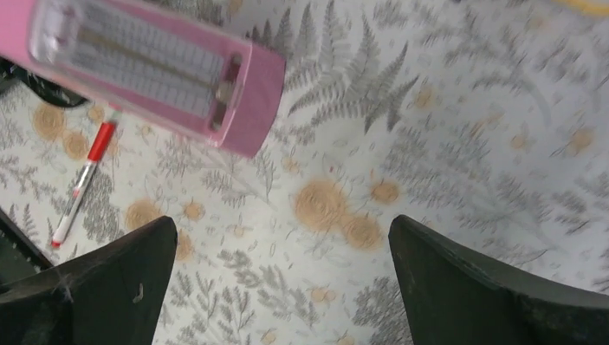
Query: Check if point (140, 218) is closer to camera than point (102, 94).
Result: no
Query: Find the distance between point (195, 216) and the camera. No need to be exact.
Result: 344 mm
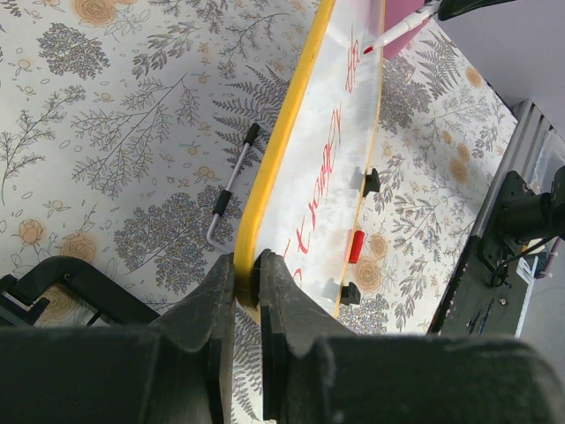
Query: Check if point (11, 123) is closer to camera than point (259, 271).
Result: no
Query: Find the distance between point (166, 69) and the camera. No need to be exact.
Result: 396 mm
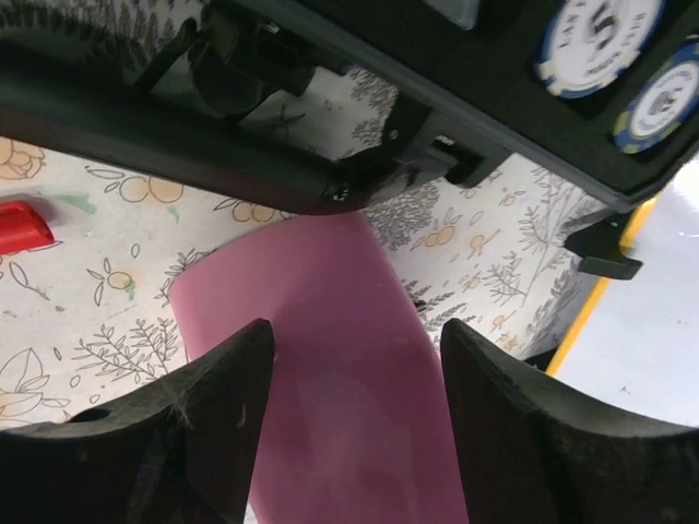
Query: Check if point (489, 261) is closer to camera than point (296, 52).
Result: no
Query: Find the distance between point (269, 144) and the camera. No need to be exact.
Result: 140 mm
